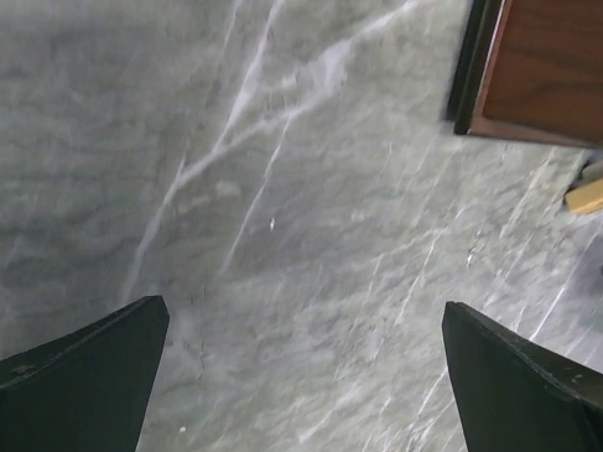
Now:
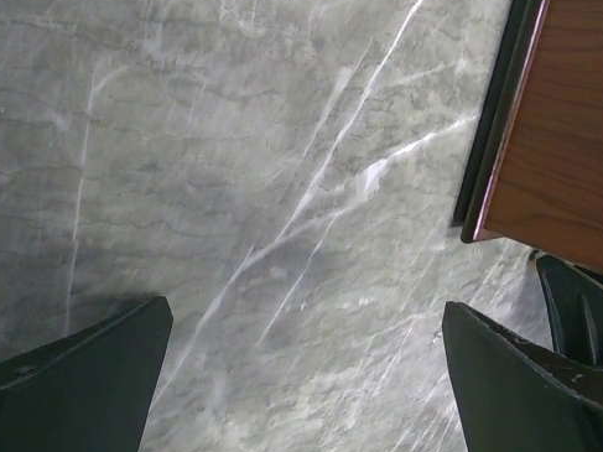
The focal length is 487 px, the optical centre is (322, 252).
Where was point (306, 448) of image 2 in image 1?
[318, 382]
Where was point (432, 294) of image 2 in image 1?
[456, 203]
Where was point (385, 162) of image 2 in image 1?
[349, 44]
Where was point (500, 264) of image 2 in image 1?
[552, 163]
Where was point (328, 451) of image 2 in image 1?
[349, 384]
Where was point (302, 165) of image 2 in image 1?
[226, 56]
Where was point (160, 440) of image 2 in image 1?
hidden
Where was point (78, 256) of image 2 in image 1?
out of view
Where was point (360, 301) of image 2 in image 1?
[353, 216]
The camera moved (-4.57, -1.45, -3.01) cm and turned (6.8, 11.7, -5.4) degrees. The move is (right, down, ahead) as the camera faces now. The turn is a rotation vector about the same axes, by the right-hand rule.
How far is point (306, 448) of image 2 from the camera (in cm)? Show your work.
Match in image 1: (318, 382)
Lens distortion: small
Corrected for the turn = (318, 382) rotated by (-6.8, -11.7, 5.4) degrees = (199, 445)
Shift in x = 199 − 306 = -107 px
Pixels from centre = 199 − 322 = -123 px
Depth = (focal length × move right − pixels from centre × move ahead) / shift = (487 × (-4.57) − (-123) × (-3.01)) / (-107) = (-2225.59 − 370.23) / (-107) = -2595.82 / (-107) = 24.3 cm
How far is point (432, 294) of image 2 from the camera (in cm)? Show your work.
Match in image 1: (456, 203)
Lens distortion: small
Corrected for the turn = (456, 203) rotated by (-6.8, -11.7, 5.4) degrees = (354, 270)
Shift in x = 354 − 432 = -78 px
Pixels from centre = 354 − 322 = 32 px
Depth = (focal length × move right − pixels from centre × move ahead) / shift = (487 × (-4.57) − 32 × (-3.01)) / (-78) = (-2225.59 − (-96.32)) / (-78) = -2129.27 / (-78) = 27.3 cm
